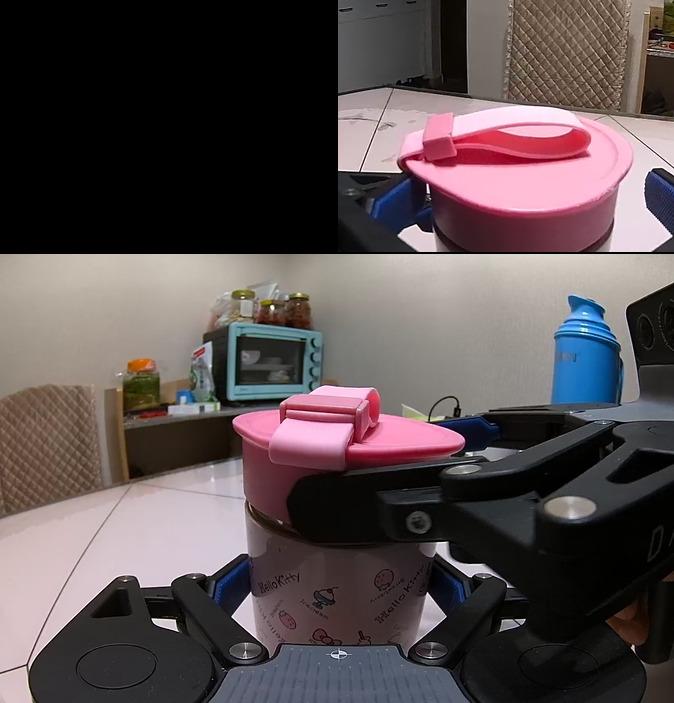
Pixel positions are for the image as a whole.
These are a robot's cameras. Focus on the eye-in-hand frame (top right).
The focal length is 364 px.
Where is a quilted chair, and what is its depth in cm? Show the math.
Location: (567, 46)
Edges: (506, 42), (627, 52)
Apparent span = √((627 - 506)² + (52 - 42)²) = 121 px
Physical span ≈ 41.4 cm
Distance = focal length × physical span / apparent span = 364 × 41.4 / 121 = 124.5 cm
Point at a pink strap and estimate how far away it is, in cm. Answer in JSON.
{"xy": [504, 138], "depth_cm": 13.3}
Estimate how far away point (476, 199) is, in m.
0.107
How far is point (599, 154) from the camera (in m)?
0.144
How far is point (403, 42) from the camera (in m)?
2.847
